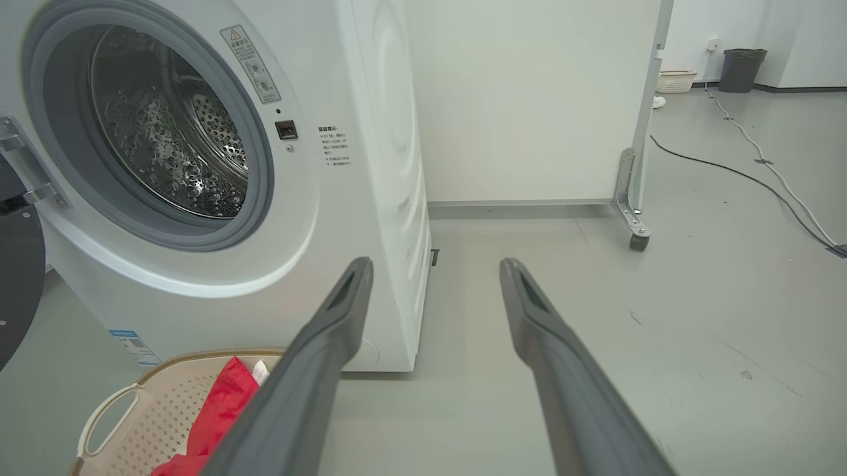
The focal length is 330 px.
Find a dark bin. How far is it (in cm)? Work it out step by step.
Pixel: (742, 69)
Edges: (722, 67), (757, 72)
Span in pixels = sqrt((757 - 722)^2 + (72 - 67)^2) = 35 px
Actual span: about 22.2 cm
Distance = focal length * actual span / span in pixels = 330 * 22.2 / 35 = 209.3 cm
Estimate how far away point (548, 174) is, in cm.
91.4
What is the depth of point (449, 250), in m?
0.913
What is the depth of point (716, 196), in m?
1.016
